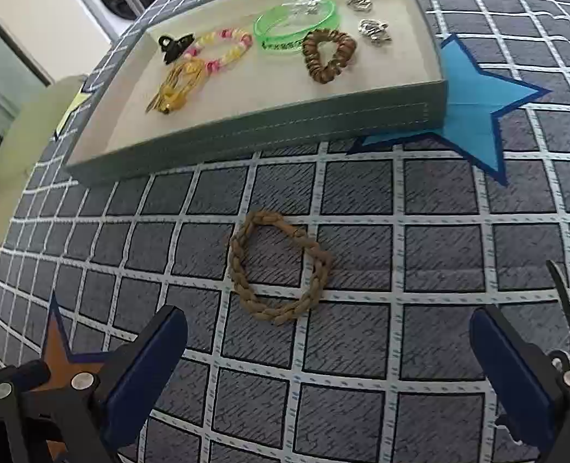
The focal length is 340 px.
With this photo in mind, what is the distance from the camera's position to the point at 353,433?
0.123 meters

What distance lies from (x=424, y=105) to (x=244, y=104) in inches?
5.03

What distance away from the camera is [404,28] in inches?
8.40

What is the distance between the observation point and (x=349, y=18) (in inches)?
9.35

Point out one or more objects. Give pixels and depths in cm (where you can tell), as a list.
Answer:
- pink-yellow bead bracelet (221, 51)
- brown bead bracelet (327, 56)
- blue star (477, 108): 16.5 cm
- green bangle (294, 23)
- green tray (282, 123): 17.8 cm
- tan braided bracelet (275, 265)

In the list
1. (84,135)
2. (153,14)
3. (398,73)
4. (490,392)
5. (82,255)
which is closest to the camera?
(490,392)

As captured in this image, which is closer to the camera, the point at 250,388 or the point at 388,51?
the point at 250,388

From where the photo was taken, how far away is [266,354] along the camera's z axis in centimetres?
15.1

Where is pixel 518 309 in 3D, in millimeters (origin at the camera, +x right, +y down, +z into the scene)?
(100, 36, 117)

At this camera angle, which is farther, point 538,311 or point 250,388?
point 250,388

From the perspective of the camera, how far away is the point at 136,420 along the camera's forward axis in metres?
0.073

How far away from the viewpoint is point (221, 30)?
27.9cm

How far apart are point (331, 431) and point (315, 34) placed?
24.5 cm

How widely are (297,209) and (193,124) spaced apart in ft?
0.388

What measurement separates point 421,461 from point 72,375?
0.725 ft

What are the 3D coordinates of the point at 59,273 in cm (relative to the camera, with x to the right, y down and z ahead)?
(-18.9, 3.7, 23.2)

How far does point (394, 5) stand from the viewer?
0.231m

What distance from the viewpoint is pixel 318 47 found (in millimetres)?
229
